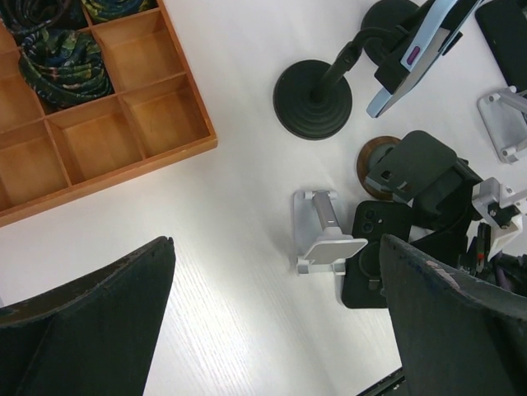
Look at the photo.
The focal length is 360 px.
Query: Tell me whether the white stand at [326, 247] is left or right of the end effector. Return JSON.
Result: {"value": "right"}
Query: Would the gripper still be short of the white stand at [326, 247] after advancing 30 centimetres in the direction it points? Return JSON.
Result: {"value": false}
